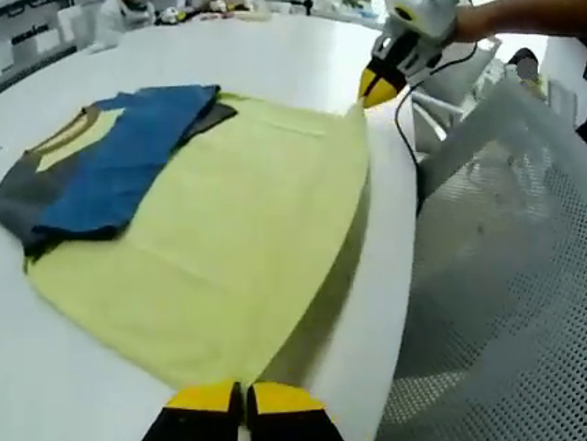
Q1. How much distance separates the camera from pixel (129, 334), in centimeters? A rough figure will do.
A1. ~15 centimeters.

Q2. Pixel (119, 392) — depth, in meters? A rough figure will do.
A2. ~0.12 meters.

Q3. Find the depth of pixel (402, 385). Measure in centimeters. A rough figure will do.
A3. ~16 centimeters.

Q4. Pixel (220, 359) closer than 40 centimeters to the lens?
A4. Yep.

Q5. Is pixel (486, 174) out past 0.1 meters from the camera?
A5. Yep.

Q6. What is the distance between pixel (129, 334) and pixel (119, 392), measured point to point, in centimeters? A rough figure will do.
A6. ~4 centimeters.

